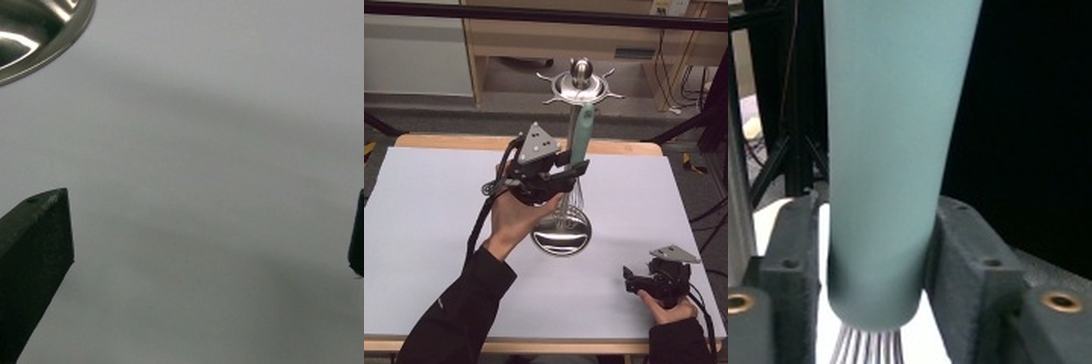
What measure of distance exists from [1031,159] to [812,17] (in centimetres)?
72.4

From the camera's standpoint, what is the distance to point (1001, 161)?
1043 mm

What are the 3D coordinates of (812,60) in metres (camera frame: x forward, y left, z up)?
(1.326, 0.298, 0.371)

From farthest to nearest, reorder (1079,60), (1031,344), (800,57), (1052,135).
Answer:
(800,57) > (1052,135) > (1079,60) > (1031,344)

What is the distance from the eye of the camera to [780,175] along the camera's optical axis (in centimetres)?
162.8

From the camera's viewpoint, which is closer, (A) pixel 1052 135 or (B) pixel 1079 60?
(B) pixel 1079 60

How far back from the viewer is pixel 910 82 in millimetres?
75

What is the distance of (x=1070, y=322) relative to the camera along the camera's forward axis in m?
0.070

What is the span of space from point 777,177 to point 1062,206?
102.9 cm

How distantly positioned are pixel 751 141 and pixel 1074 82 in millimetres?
1315

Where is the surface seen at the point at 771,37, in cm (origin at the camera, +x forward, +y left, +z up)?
(128.7, 41.3, 43.3)

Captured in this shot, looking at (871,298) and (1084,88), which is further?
(1084,88)

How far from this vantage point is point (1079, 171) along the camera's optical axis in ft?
3.153

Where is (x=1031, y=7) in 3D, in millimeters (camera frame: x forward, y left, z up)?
(873, -214, 317)

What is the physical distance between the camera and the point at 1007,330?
7.7 centimetres

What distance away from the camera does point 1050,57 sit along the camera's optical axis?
35.15 inches

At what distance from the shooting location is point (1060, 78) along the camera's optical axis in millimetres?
898

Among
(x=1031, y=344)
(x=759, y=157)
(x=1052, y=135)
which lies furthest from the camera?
(x=759, y=157)

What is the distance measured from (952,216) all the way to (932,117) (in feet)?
0.089

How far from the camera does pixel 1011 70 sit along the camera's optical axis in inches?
37.06

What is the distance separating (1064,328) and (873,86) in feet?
0.156

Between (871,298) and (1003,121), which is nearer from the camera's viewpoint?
(871,298)
